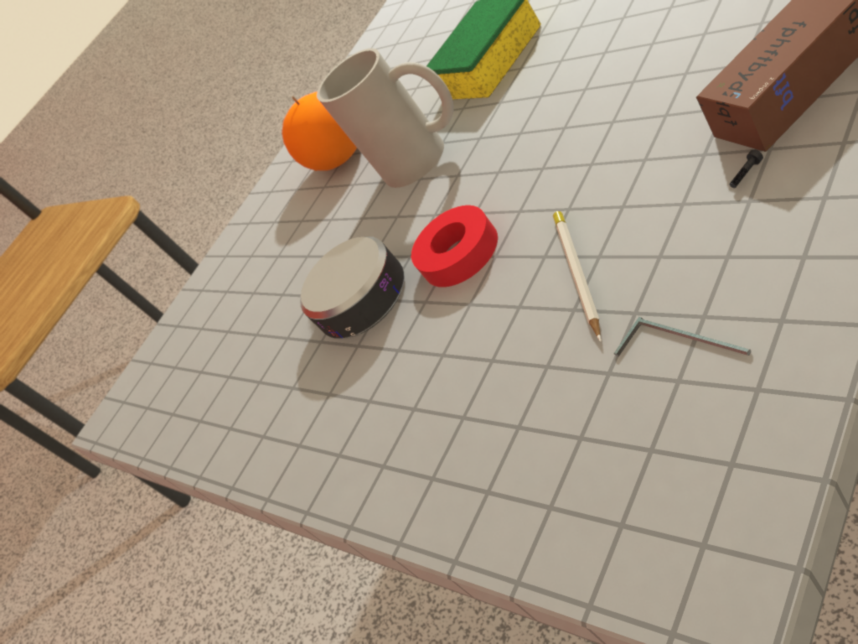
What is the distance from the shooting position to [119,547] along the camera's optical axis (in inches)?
69.07

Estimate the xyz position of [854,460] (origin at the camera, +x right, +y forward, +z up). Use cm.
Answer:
(20.9, 42.3, -6.8)

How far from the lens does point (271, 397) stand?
2.295 feet

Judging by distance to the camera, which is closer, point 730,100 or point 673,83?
point 730,100

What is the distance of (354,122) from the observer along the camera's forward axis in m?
0.74

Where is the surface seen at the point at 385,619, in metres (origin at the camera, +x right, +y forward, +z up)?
(-0.064, 1.274, -0.439)

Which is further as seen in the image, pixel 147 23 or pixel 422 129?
pixel 147 23

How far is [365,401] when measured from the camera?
631 mm

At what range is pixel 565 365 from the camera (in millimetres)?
544

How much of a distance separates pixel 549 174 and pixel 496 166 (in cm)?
6.3

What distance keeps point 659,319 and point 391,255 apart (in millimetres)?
244

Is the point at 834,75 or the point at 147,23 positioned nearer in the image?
the point at 834,75

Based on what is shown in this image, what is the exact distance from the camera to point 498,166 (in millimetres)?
725

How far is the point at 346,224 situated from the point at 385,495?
32.3 cm

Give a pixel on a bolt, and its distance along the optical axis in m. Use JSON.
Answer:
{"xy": [751, 161], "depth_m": 0.555}

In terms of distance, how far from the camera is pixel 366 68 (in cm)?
77.3

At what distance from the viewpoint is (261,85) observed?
297.2 cm

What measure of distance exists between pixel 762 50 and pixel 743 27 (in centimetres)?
10.5
